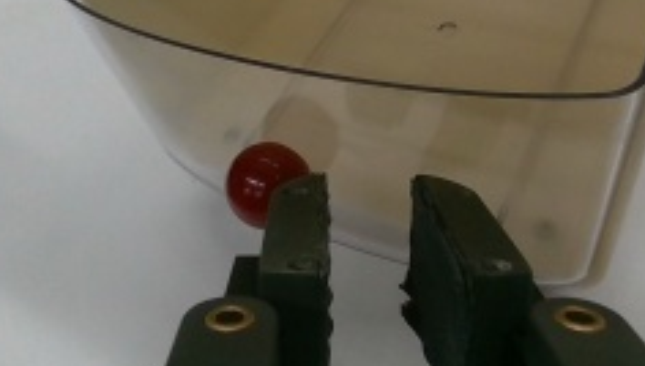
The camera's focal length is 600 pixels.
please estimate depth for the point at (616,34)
18.8 cm
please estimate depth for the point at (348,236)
17.2 cm
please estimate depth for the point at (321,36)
21.6 cm
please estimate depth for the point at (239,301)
7.4 cm
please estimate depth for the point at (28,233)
20.3 cm
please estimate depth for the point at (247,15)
19.9 cm
